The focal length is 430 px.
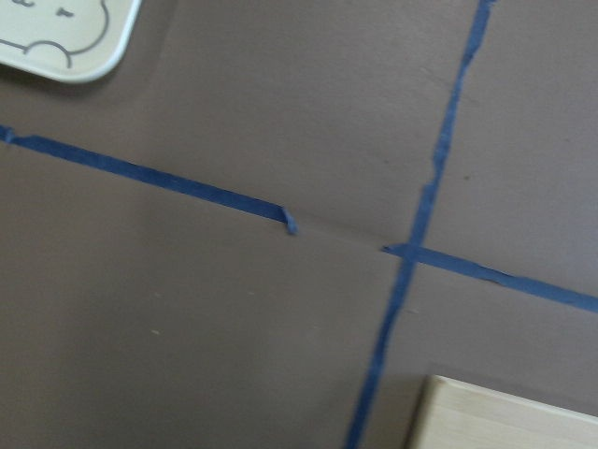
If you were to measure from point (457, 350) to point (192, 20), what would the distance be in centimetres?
28.0

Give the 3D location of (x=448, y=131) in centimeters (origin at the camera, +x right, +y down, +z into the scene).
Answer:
(10.1, -6.2, 29.2)

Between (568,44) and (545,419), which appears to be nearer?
(545,419)

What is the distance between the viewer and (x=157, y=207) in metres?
0.28

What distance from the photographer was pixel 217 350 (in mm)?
278

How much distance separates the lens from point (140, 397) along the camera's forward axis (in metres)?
0.28

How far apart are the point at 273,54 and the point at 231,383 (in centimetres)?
21.8

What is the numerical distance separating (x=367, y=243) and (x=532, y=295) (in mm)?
116

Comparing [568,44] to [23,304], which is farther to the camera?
[568,44]

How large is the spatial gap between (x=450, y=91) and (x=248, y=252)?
0.17 meters

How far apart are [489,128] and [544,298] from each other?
12.1cm

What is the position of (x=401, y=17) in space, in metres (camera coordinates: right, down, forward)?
(0.069, -0.140, 0.294)

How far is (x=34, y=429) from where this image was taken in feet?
0.89

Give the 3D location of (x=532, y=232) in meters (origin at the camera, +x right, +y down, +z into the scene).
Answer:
(0.157, 0.006, 0.292)

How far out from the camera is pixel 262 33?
0.29 m

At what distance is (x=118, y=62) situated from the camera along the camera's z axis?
0.28 meters

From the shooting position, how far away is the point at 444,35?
29.5 cm

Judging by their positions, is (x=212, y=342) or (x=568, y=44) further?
(x=568, y=44)

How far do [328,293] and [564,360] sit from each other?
16.5 cm

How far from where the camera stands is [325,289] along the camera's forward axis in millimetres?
283

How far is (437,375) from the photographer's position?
283 millimetres
